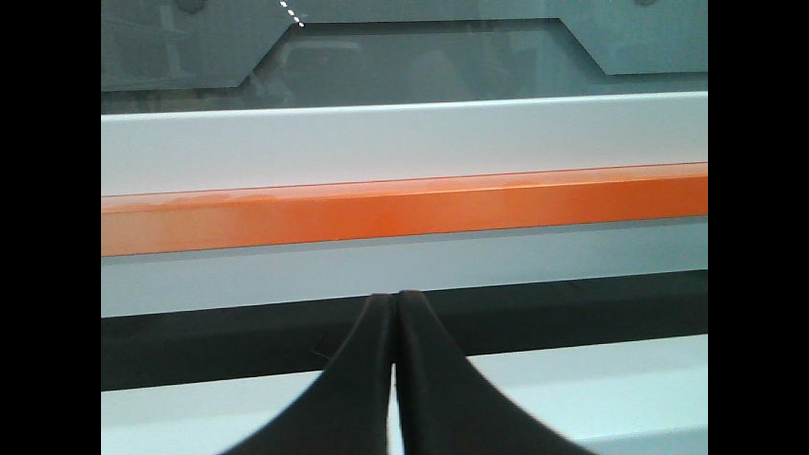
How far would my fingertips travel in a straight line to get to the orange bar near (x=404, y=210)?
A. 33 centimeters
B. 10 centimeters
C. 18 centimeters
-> B.
